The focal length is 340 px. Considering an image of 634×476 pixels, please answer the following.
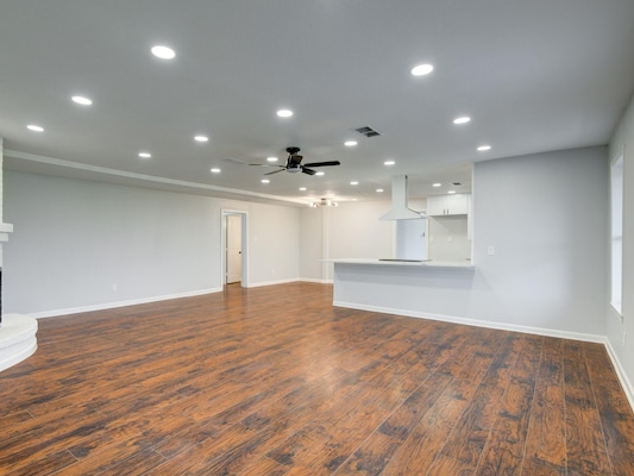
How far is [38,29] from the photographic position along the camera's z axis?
1960 millimetres

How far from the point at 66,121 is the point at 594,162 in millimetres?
6356

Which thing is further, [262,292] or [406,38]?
[262,292]

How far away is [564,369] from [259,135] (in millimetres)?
4088

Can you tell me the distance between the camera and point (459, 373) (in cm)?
347

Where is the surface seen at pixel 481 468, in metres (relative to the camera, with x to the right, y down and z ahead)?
(0.93, 1.32, 2.01)

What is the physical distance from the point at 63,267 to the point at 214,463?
5542mm

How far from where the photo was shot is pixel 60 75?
2.52m

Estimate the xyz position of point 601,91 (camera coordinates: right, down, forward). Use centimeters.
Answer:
(232, -120, 302)

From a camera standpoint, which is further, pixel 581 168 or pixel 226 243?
pixel 226 243

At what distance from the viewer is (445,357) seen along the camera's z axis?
3919 mm

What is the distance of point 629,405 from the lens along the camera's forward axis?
9.42ft

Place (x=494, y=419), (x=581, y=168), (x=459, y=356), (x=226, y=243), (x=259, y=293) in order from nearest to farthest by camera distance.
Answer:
(x=494, y=419)
(x=459, y=356)
(x=581, y=168)
(x=259, y=293)
(x=226, y=243)

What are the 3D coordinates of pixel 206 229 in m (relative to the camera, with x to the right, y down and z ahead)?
(-2.79, -0.22, 8.42)

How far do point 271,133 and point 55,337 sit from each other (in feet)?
13.0

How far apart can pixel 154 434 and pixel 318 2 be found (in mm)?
2802

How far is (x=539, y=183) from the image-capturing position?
5.08 m

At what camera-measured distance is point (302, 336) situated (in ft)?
15.3

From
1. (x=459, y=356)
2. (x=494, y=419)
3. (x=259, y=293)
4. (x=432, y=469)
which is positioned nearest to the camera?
(x=432, y=469)

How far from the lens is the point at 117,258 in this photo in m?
6.60

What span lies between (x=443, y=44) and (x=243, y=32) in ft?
4.10

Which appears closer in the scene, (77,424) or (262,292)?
(77,424)

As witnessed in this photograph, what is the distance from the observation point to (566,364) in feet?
12.5
